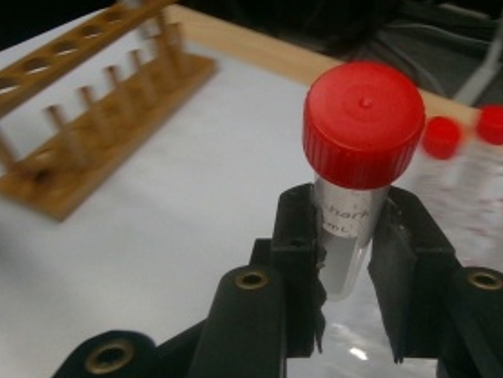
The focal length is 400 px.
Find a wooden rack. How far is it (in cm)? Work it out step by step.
Pixel: (48, 180)
Opposite edges: (49, 43), (119, 162)
Span in the image = √((119 - 49)² + (162 - 43)²) = 138 px
Actual span ≈ 10.7 cm
Distance from the camera = focal length · actual span / span in the image = 400 · 10.7 / 138 = 31.0 cm
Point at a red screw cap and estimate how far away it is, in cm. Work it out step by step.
Pixel: (442, 139)
Opposite edges: (435, 158), (448, 118)
Span in the image = √((448 - 435)² + (158 - 118)²) = 42 px
Actual span ≈ 2.0 cm
Distance from the camera = focal length · actual span / span in the image = 400 · 2.0 / 42 = 19.0 cm
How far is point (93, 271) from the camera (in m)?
0.277
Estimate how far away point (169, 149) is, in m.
0.362
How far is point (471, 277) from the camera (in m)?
0.071
